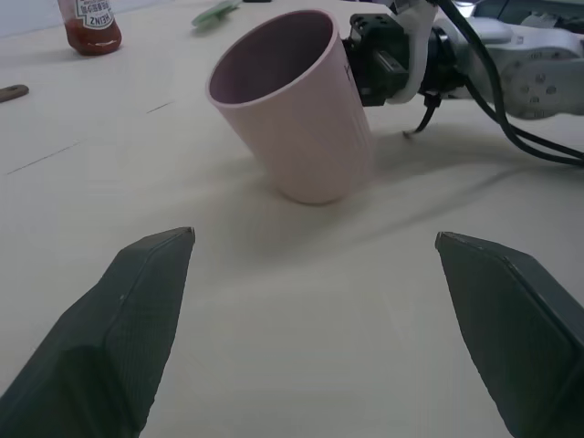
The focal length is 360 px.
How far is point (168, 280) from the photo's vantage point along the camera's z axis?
3.18 inches

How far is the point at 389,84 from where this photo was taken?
0.780ft

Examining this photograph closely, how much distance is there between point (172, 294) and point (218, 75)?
0.585ft

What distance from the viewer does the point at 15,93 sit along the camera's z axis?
440 millimetres

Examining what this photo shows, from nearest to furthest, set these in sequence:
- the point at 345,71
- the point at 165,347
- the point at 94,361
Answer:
the point at 94,361, the point at 165,347, the point at 345,71

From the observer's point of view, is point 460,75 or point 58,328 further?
point 460,75

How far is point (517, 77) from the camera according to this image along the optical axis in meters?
0.262

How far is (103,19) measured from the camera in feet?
1.603

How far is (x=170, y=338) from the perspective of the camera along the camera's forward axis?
83mm

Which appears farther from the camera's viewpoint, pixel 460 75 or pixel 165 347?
pixel 460 75

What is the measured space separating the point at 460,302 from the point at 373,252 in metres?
0.139

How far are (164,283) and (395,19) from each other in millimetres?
246

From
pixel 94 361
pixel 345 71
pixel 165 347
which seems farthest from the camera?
pixel 345 71

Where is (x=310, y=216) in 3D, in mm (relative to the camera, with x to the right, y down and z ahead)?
(13, -3, 255)

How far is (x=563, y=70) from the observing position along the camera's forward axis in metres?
0.254

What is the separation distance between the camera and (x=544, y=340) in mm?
61

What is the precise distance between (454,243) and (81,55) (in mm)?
655

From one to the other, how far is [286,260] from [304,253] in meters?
0.012

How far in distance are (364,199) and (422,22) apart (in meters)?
0.124

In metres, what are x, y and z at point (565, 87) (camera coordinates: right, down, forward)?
(0.199, -0.097, 0.258)

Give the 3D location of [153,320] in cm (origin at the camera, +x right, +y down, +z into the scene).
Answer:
(-2.8, 2.0, 7.2)

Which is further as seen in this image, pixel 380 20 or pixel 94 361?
pixel 380 20

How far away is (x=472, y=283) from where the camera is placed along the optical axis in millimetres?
83
